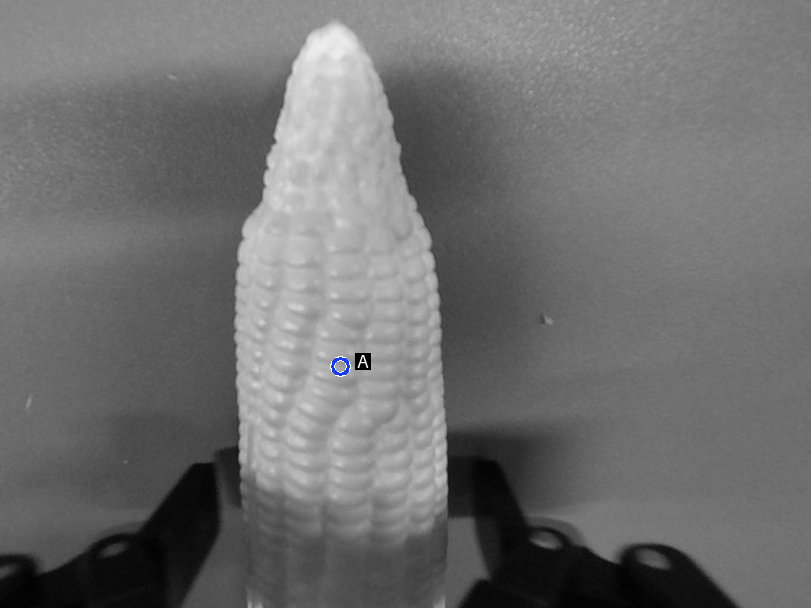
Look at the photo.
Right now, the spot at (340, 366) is 74 millimeters from the gripper tips.
